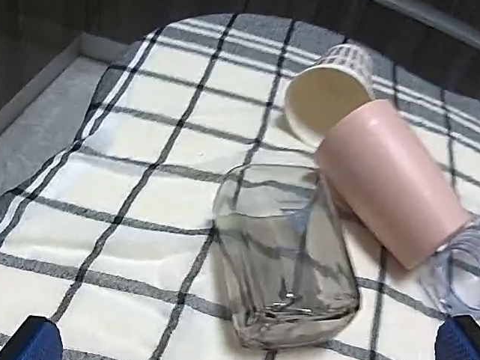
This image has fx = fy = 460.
Operator: If the two vertical halves of the frame changed places, would the pink cup at (372, 157) be found to the right of the centre line?
Robot: no
Operator: Does the paper cup at (335, 86) fall inside the right half of the frame?
Robot: yes
Operator: If this image were a map with north pointing down, which of the paper cup at (335, 86) or the pink cup at (372, 157) would lie further north?
Robot: the pink cup
